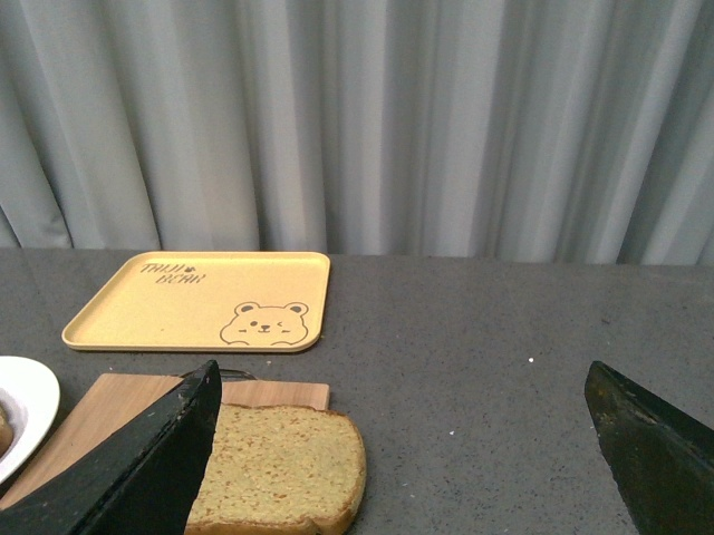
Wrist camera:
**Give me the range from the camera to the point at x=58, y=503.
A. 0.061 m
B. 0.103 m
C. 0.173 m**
A.

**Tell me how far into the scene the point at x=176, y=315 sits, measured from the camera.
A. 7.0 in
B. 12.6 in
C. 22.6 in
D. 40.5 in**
C.

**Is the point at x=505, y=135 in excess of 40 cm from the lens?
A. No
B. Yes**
B.

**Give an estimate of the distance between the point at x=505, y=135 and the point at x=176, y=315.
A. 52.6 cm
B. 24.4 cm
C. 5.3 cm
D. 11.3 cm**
A.

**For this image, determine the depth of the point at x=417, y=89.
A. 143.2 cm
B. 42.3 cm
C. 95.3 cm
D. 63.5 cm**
D.

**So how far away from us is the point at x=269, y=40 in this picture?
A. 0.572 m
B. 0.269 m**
A.

